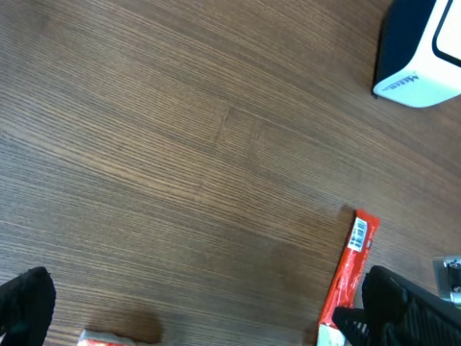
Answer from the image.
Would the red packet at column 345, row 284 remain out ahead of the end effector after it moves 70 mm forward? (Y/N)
Y

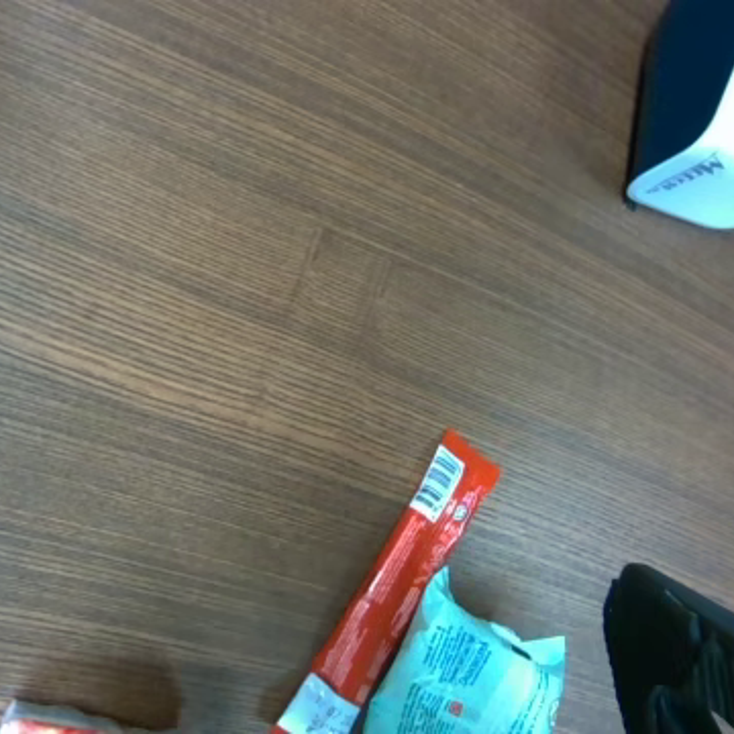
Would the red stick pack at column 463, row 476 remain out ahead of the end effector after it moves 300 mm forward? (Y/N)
N

